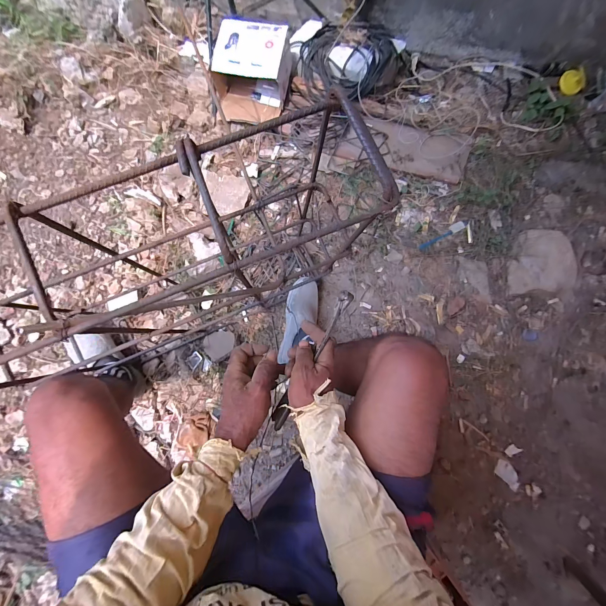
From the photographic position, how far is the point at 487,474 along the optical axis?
0.713m

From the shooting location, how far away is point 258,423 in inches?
14.48

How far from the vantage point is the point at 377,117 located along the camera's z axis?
978 millimetres

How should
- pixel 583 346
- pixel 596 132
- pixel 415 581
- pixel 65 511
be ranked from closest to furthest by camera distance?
pixel 415 581, pixel 65 511, pixel 583 346, pixel 596 132

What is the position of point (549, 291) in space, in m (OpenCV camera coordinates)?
(0.658, -0.029, 0.762)

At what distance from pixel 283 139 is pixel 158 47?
59.5cm

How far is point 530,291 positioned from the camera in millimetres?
760

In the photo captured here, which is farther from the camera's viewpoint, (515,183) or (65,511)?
(515,183)

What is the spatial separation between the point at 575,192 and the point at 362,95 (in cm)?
72.4

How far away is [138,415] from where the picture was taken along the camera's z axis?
786 millimetres

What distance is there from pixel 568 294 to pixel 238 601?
3.222 feet

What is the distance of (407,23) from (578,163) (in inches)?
29.89

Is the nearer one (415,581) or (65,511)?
(415,581)

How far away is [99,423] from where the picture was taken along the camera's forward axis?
37.5 centimetres

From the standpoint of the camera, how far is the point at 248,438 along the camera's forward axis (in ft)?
1.178

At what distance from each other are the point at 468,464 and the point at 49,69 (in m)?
1.786

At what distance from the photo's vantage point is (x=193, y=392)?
794 mm

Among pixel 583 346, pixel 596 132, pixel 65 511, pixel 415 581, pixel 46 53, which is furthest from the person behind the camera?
pixel 46 53

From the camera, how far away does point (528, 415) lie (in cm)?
73.7

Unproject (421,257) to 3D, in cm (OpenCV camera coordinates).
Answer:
(35.5, -13.7, 85.8)

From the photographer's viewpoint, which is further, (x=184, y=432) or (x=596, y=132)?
(x=596, y=132)

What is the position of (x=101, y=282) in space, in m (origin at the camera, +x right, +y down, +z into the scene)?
(-0.608, -0.061, 0.863)

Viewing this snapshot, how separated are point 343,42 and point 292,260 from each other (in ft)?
2.602
